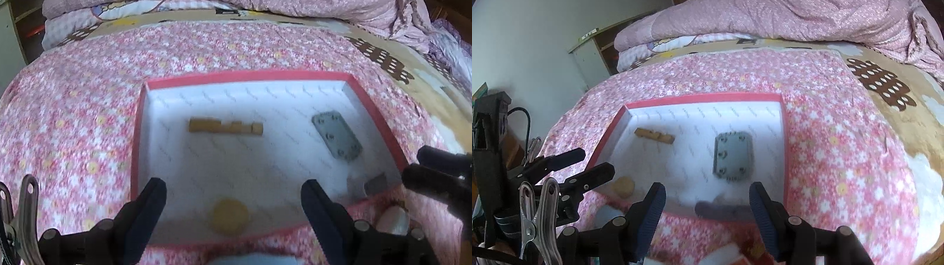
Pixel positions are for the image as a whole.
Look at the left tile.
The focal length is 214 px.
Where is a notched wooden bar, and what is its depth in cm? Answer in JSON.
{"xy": [226, 126], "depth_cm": 22.1}
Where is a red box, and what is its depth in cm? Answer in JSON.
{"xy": [248, 81], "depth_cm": 25.8}
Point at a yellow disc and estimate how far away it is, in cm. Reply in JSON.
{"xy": [230, 216], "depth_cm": 16.4}
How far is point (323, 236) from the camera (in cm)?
8.0
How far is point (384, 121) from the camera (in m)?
0.222
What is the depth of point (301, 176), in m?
0.204
